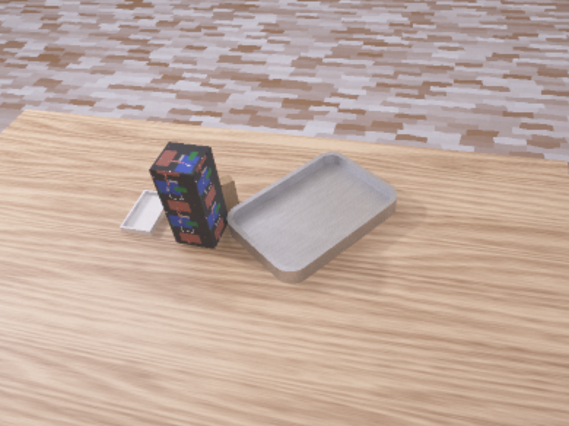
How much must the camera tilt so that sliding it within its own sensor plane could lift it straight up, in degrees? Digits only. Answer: 45
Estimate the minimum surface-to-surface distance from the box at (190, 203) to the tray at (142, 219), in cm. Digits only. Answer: 4.2
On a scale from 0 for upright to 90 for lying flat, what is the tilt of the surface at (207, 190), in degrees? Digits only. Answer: 0
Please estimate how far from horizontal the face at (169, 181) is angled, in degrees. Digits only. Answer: 90
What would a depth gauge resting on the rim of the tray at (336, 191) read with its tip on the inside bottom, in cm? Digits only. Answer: 1.8
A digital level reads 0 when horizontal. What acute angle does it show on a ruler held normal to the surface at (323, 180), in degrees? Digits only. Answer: 90
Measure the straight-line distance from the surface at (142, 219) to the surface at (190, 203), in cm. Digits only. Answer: 14.4
